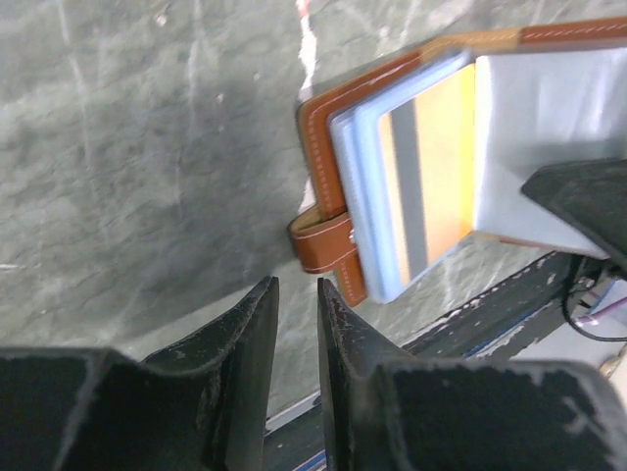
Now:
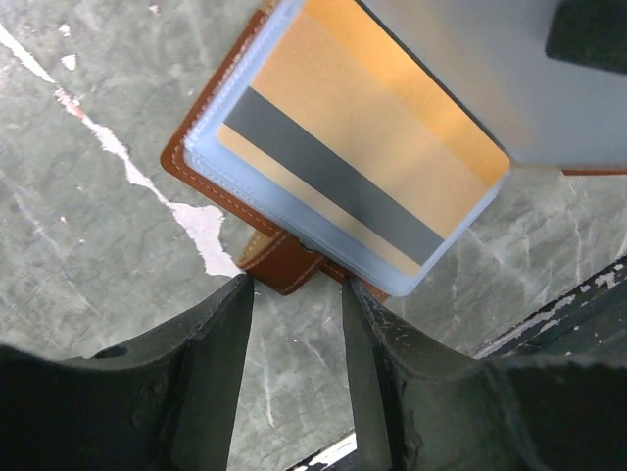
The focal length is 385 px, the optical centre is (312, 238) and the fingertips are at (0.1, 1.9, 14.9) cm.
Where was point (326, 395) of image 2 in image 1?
[307, 358]
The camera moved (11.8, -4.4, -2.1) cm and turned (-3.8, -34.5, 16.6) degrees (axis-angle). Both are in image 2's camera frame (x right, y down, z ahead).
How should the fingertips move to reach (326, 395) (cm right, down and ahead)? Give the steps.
In image 1: (307, 358)
Lens distortion: small
Corrected for the turn = (307, 358) rotated by (3.8, 34.5, -16.6) degrees = (606, 311)
Disparity in x = 606 − 326 = 280 px
Pixels from centre = 606 − 312 = 294 px
Depth = (focal length × move right − pixels from centre × move ahead) ÷ disparity = (385 × 11.8 − 294 × (-2.1)) ÷ 280 = (4543 − (-617.4)) ÷ 280 = 5160.4 ÷ 280 = 18.4 cm
Right of the camera = (x − centre x) × depth ÷ focal length = (326 − 312) × 18.4 ÷ 385 = 0.7 cm
Down from the camera = (y − centre y) × depth ÷ focal length = (395 − 238) × 18.4 ÷ 385 = 7.5 cm
Offset = (right, down, depth) − fingertips = (0.7, 7.5, 18.4) − (0.1, 1.9, 14.9) = (0.6, 5.6, 3.5) cm
Would closing now pinch that exact spot? no
